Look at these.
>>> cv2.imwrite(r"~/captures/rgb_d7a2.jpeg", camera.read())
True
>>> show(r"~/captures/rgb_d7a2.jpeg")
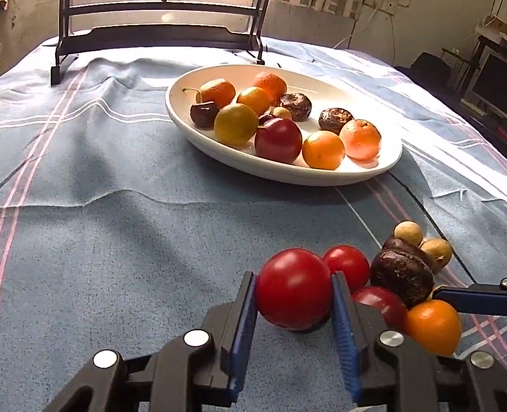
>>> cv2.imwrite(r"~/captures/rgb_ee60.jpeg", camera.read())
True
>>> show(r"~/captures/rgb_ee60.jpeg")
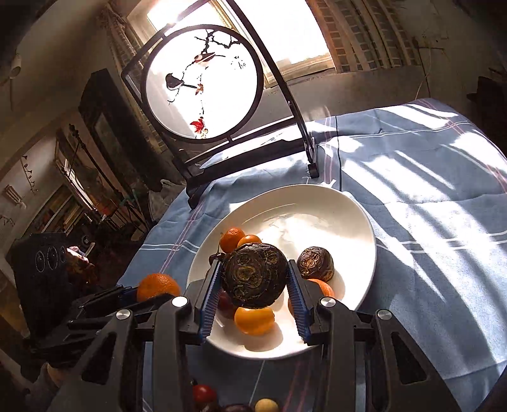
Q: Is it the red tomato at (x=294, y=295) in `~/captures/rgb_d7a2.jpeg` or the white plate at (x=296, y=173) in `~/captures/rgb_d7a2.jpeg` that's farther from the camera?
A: white plate
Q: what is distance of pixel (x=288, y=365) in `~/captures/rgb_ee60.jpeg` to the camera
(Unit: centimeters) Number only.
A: 15.6
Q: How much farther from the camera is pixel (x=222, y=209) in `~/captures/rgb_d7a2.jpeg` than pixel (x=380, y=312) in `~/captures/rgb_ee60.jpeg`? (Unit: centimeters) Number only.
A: 15.7
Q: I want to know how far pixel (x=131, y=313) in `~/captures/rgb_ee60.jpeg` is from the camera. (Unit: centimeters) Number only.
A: 6.5
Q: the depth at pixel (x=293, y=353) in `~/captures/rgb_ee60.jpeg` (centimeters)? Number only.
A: 13.6
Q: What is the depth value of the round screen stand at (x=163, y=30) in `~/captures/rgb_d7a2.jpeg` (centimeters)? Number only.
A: 44.5
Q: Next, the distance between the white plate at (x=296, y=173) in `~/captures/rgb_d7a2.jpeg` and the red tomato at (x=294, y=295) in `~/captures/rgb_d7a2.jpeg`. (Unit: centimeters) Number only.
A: 12.9
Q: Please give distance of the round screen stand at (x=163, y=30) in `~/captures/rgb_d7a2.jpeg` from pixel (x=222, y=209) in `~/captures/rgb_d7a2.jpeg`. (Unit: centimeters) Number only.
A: 39.9
